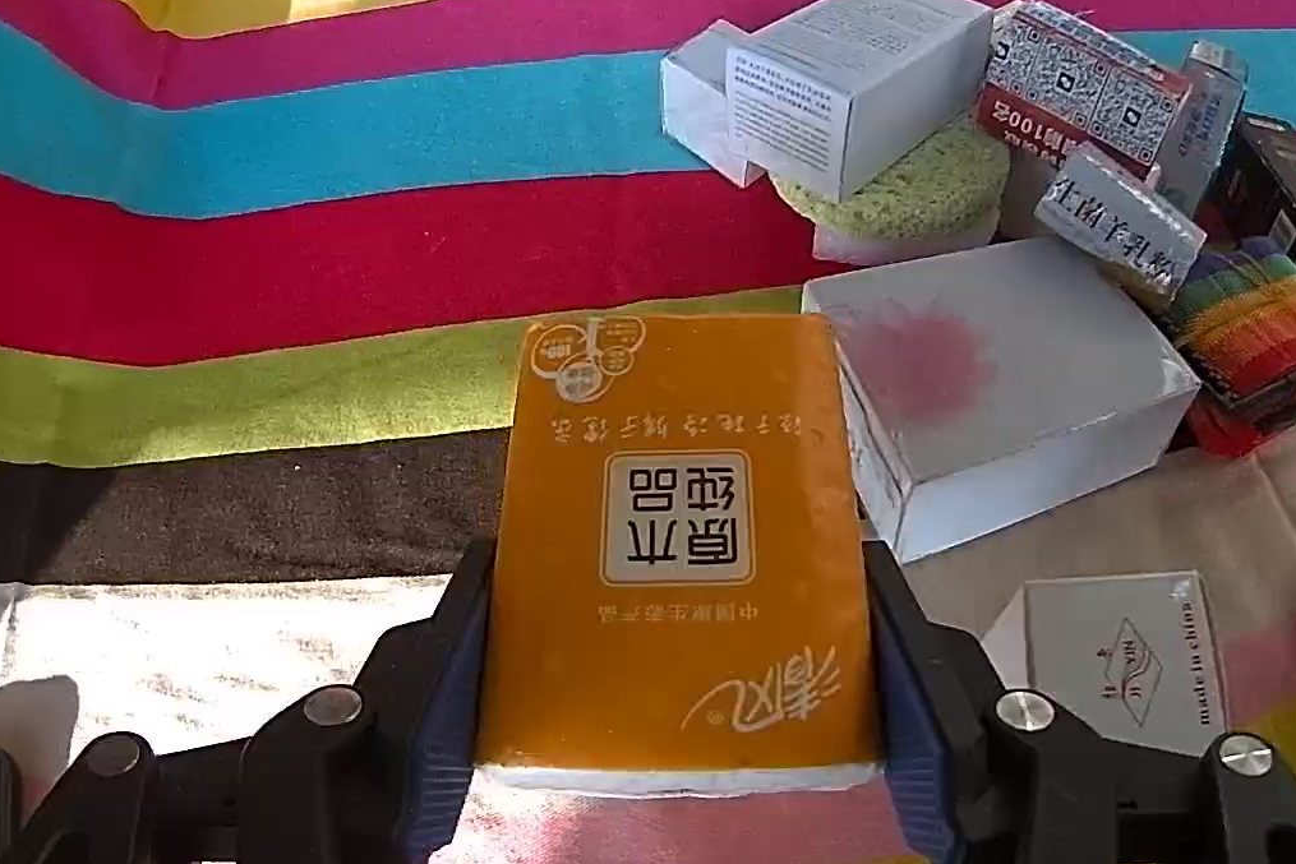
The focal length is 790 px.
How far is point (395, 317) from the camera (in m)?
0.240
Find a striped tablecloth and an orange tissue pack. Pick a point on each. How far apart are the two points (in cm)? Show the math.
Striped tablecloth: pixel (176, 180), depth ≈ 27.1 cm
Orange tissue pack: pixel (681, 553), depth ≈ 10.3 cm
Offset across the image ≈ 22.6 cm
Depth offset = 27.1 - 10.3 = 16.8 cm
Straight-line distance = √(offset across the image² + depth offset²) = √(22.6² + 16.8²) = 28.2 cm
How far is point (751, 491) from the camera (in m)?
0.108
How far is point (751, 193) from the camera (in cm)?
27.6
